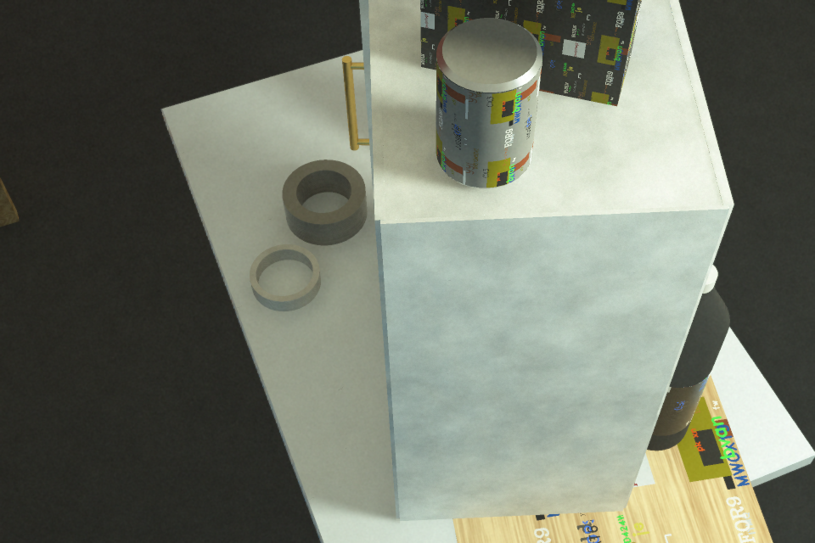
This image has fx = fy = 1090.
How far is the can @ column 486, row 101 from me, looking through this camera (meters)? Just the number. 0.75
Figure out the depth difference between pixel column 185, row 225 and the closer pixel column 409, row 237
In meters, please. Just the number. 1.55
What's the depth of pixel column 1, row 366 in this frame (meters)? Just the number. 2.18
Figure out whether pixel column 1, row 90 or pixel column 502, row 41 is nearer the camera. pixel column 502, row 41
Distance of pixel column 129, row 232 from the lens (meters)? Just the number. 2.37
